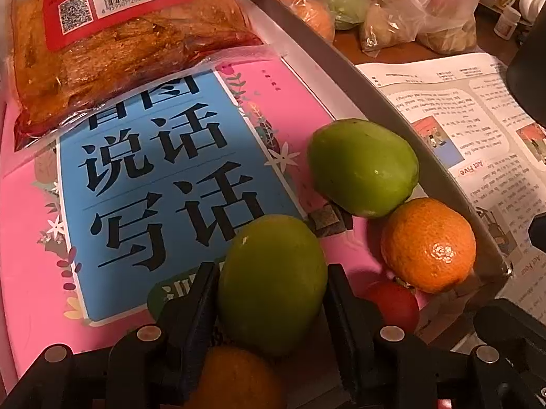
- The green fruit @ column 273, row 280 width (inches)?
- 1.3 in.
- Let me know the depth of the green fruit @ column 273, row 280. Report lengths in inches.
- 3.8 in.
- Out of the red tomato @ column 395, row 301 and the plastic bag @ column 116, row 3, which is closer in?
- The red tomato.
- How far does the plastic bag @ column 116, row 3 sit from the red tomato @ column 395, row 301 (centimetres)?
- 20.2 cm.
